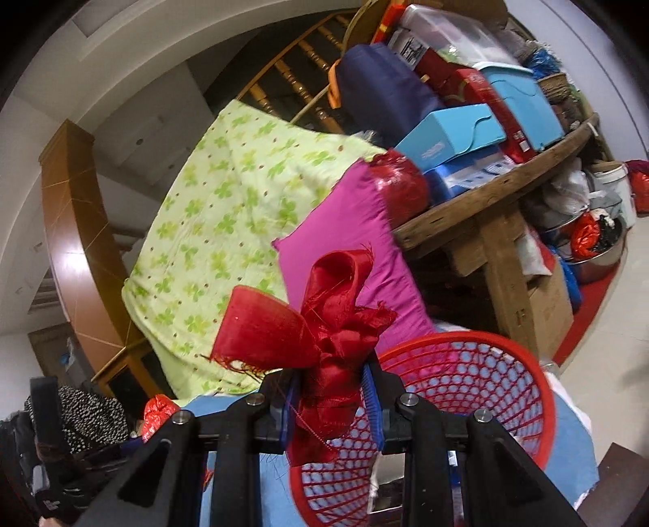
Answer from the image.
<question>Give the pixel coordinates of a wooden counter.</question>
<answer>(479, 199)</answer>
